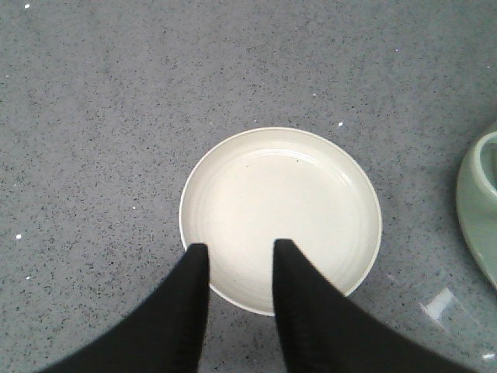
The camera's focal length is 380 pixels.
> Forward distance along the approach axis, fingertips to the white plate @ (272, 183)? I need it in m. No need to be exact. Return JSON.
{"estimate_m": 0.27}
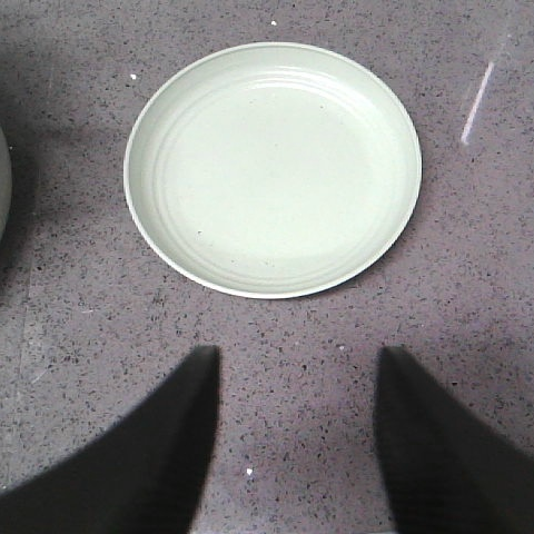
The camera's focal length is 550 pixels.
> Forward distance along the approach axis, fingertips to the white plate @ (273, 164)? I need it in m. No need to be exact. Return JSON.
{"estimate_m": 0.28}
